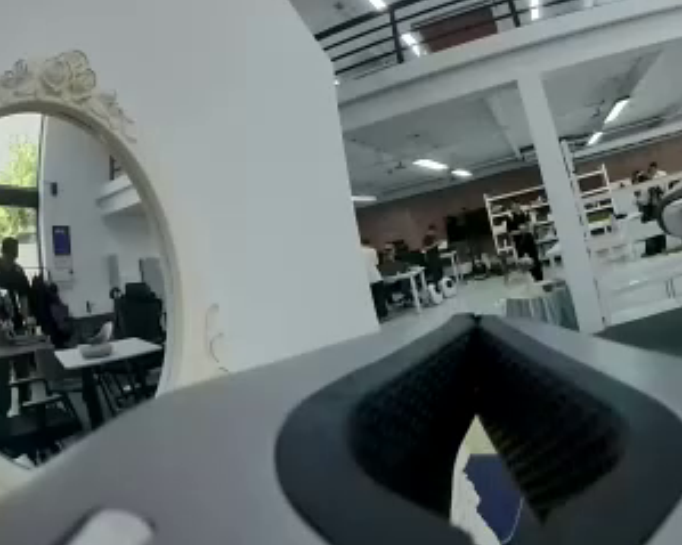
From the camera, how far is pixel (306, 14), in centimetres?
435.0 centimetres

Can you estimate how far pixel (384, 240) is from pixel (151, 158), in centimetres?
584.3 centimetres

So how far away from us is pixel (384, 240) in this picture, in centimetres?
637.8 centimetres

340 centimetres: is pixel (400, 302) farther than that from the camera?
Yep

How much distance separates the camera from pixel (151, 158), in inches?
26.0 inches

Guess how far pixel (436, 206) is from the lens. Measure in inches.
233.6 inches

